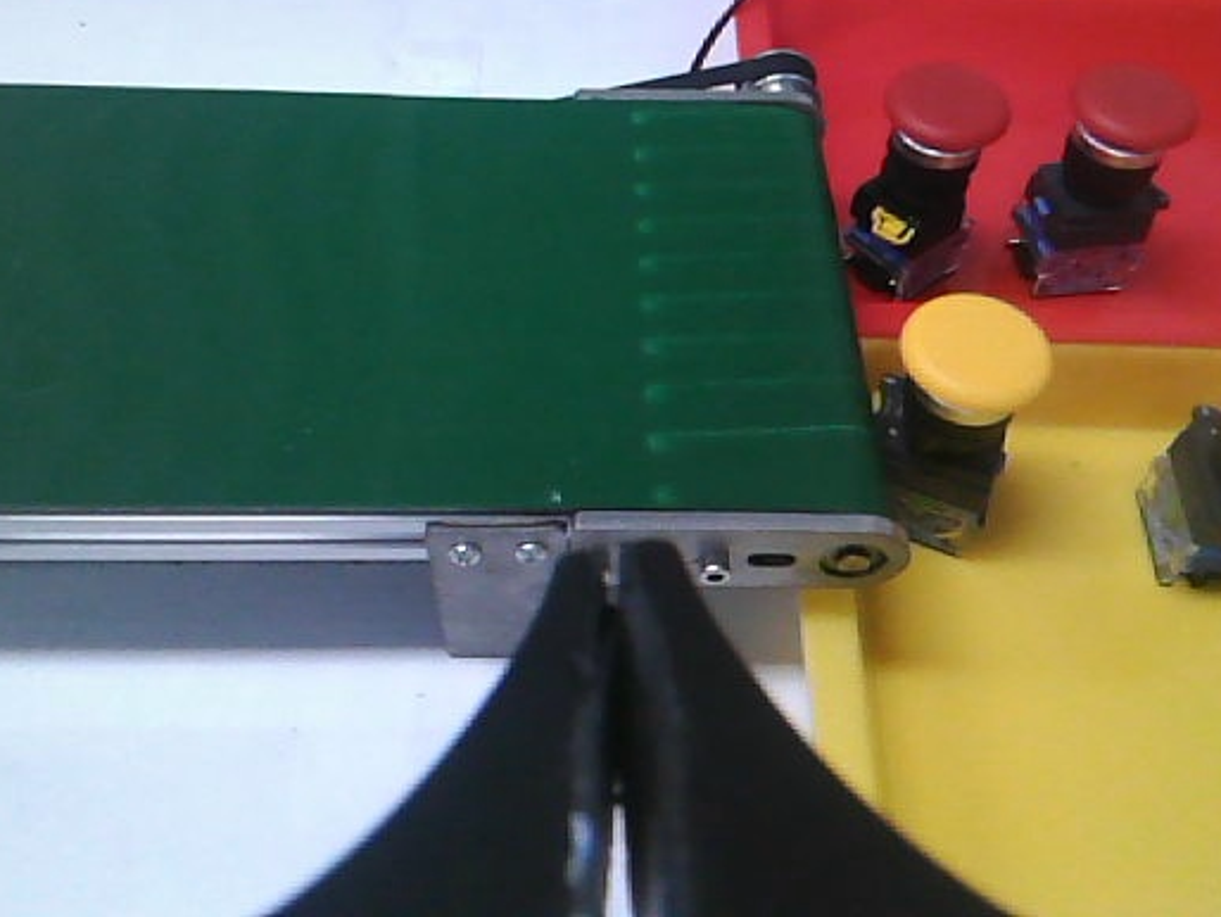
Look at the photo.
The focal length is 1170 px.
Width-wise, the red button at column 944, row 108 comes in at 36 millimetres.
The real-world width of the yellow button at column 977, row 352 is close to 35 millimetres.
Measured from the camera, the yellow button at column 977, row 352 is 296 millimetres away.
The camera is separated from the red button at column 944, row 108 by 355 millimetres.
